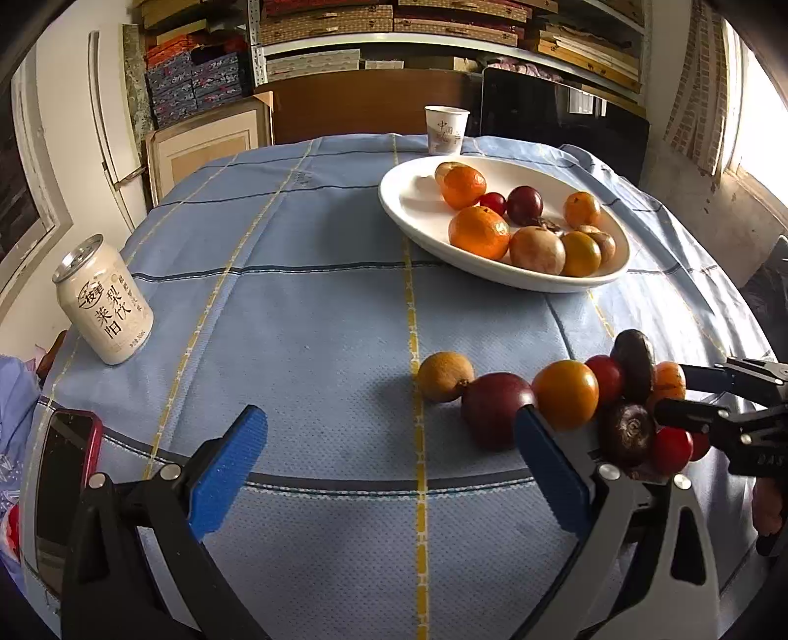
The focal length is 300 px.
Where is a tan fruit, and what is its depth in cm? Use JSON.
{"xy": [444, 374], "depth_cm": 14.8}
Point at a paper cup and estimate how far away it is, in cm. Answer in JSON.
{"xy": [447, 123], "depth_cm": 39.2}
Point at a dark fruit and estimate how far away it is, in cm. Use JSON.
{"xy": [493, 399], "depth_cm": 12.8}
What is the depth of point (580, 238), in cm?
20.1
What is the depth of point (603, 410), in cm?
14.0
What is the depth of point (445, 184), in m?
0.272
